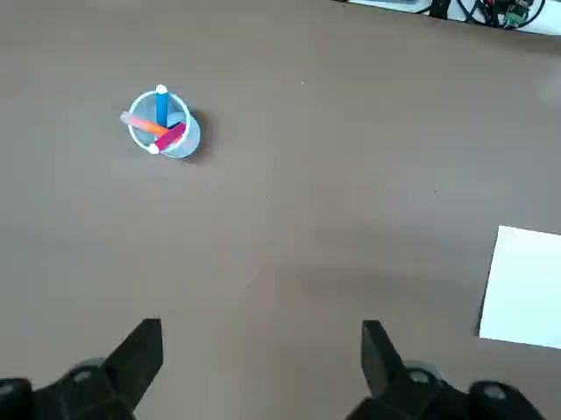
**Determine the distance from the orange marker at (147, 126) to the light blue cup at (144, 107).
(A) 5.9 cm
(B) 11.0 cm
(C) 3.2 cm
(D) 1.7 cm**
C

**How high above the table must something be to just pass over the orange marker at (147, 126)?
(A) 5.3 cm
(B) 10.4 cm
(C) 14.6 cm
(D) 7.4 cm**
B

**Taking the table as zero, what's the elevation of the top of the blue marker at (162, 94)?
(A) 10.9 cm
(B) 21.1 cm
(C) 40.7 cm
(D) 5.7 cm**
A

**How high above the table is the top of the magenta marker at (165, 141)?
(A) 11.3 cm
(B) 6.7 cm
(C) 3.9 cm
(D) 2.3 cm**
A

